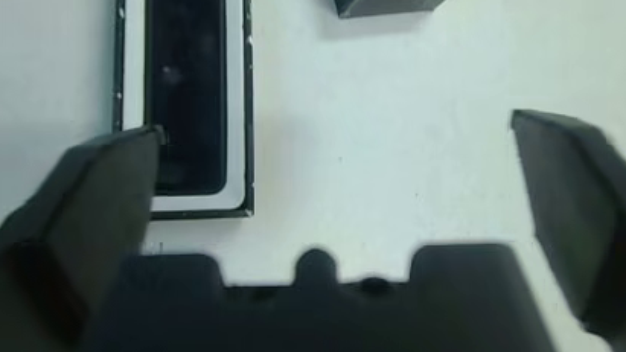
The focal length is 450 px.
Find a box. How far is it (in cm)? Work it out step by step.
Pixel: (133, 60)
Endpoints: (117, 77), (251, 75)
Span in pixels = √((251 - 117)² + (77 - 75)²) = 134 px
Actual span ≈ 4.7 cm
Distance from the camera = focal length × actual span / span in pixels = 450 × 4.7 / 134 = 15.8 cm
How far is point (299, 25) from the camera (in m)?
0.206
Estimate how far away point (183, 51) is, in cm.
16.8
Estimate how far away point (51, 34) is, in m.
0.174
